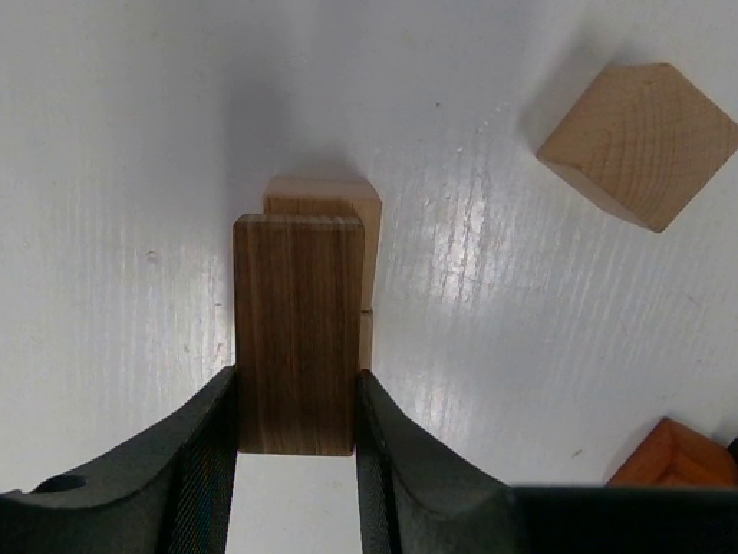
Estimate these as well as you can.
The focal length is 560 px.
With the dark brown block at <297, 264> as the reference, the tan cube at <645, 139> lies to the right in the picture.
In image terms, the vertical direction the dark brown block at <297, 264> must move to reach the tan cube at <645, 139> is up.
